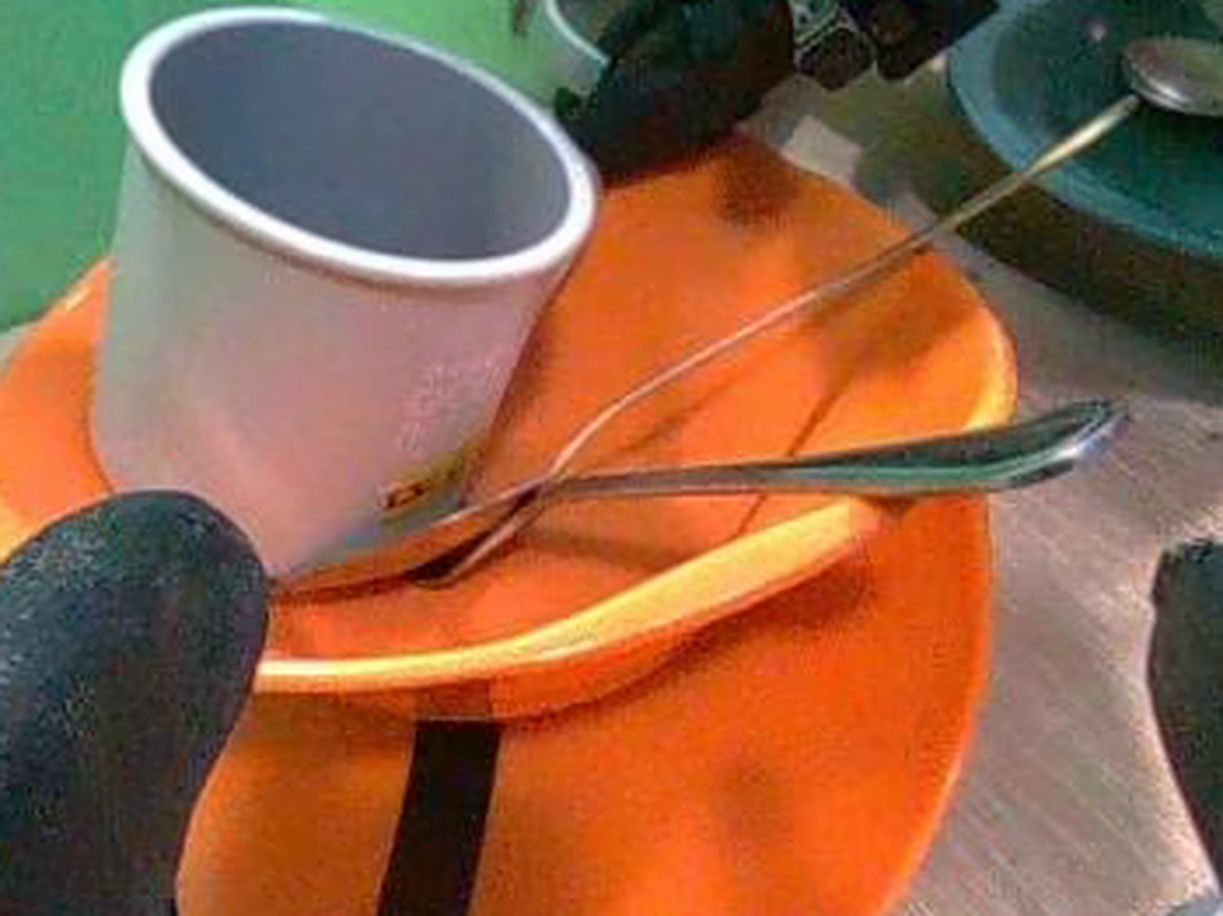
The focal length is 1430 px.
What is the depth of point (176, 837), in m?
0.088
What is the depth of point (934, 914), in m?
0.227
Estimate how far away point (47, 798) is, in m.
0.068
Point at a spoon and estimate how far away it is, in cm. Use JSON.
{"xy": [994, 459], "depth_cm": 18.0}
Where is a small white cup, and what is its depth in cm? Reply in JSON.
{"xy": [372, 291], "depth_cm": 21.6}
